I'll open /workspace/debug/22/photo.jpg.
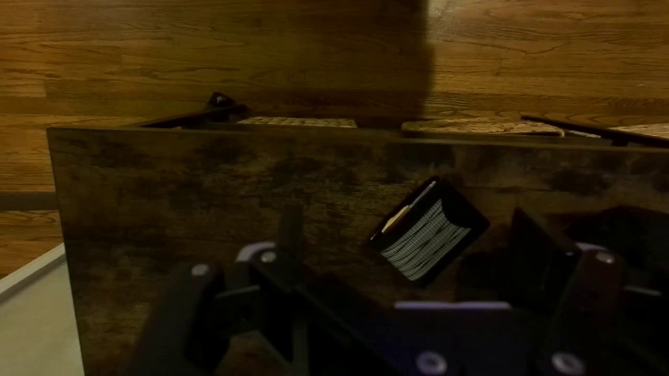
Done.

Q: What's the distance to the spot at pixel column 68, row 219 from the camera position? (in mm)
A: Close to 464 mm.
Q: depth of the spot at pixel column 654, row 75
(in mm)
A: Around 1145 mm.
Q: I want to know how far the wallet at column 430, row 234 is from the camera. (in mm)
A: I'd say 434 mm.
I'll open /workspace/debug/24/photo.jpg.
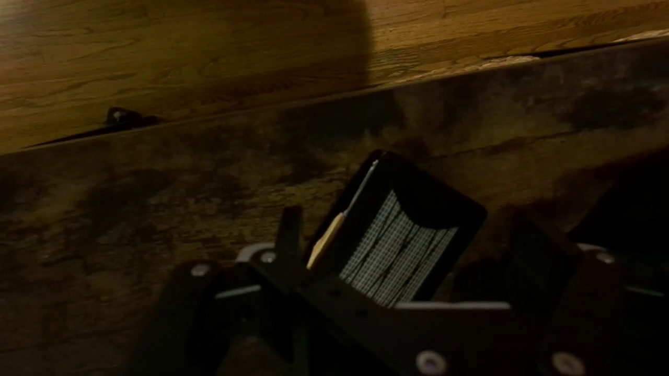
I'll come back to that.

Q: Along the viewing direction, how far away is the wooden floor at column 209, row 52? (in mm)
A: It's about 933 mm away.
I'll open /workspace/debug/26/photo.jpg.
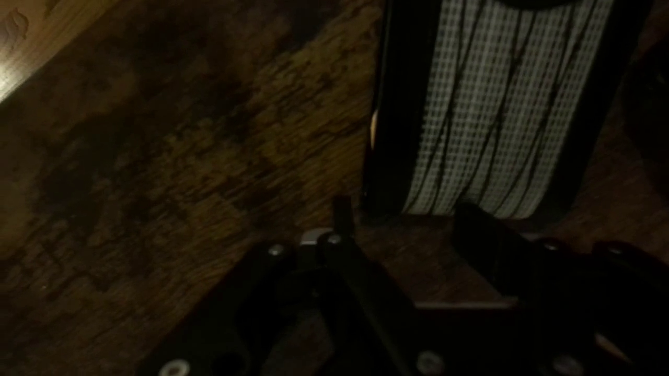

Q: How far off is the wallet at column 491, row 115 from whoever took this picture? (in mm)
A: I'd say 148 mm.
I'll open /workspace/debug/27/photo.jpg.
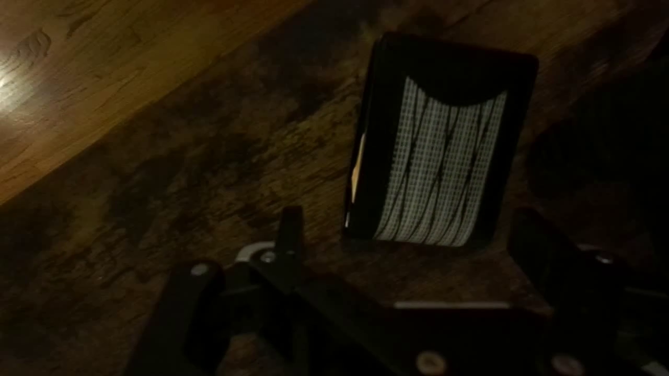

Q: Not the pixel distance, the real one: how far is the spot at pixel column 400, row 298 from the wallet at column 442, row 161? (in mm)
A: Best guess: 109 mm.
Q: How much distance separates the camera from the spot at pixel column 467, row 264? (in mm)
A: Roughly 260 mm.
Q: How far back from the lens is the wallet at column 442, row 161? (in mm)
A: It's roughly 205 mm from the lens.
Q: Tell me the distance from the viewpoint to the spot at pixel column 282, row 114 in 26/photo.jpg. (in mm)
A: The camera is 161 mm from the spot at pixel column 282, row 114 in 26/photo.jpg.
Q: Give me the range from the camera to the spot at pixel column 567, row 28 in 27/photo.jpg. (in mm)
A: 215 mm.
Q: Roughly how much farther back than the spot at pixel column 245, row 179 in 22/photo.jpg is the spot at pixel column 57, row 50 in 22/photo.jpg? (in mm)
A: The spot at pixel column 57, row 50 in 22/photo.jpg sits 707 mm further back.
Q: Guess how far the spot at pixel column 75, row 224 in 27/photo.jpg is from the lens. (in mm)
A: About 233 mm.
